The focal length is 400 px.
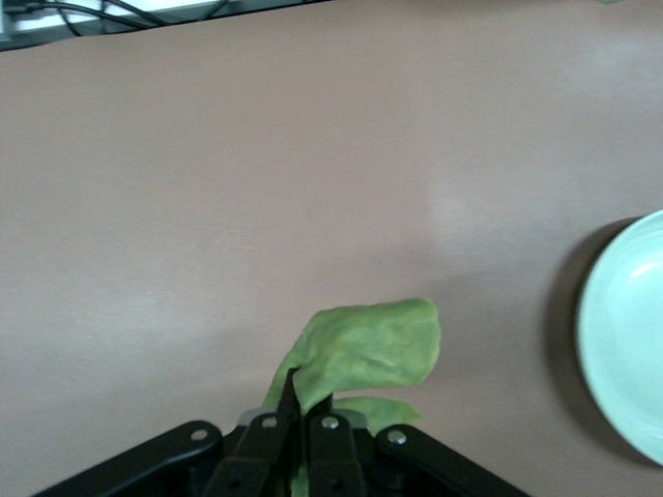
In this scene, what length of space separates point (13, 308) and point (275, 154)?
225 millimetres

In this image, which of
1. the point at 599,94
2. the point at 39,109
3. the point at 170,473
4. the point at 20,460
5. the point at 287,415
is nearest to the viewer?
the point at 170,473

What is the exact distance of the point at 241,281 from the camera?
0.305 m

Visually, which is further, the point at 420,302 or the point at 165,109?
the point at 165,109

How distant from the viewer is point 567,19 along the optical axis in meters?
0.338

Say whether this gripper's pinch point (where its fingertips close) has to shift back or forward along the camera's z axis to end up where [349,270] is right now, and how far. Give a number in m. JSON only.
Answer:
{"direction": "forward", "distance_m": 0.145}

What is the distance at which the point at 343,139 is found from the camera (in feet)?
1.046

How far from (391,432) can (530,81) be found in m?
0.327

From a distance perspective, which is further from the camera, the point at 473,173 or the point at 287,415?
the point at 473,173

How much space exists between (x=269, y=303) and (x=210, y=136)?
139 millimetres

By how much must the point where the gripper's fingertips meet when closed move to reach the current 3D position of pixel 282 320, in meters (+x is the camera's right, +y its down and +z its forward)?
(-0.029, -0.011, 0.139)

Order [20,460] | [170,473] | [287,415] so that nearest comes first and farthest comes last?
[170,473] → [287,415] → [20,460]

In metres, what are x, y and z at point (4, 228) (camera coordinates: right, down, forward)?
(-0.249, -0.019, 0.300)

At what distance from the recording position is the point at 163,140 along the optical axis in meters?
0.312

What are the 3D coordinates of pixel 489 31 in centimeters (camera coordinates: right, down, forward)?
(13.0, -18.6, 33.4)

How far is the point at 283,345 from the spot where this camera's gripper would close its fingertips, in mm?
141

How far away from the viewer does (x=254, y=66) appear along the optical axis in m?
0.321

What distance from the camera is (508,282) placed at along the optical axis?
1.032 feet

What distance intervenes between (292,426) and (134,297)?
22.6 centimetres

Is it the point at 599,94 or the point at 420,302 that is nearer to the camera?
the point at 420,302

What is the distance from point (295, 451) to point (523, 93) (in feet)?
1.077

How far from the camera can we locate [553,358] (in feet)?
1.022

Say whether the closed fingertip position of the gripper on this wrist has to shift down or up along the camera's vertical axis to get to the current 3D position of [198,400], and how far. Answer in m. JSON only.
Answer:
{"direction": "down", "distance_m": 0.047}

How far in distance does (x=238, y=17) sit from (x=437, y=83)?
17.1 cm

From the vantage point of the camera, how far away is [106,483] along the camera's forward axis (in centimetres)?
9.1

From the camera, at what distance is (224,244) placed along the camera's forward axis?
1.006ft

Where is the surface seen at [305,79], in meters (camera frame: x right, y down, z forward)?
(-0.024, -0.140, 0.322)
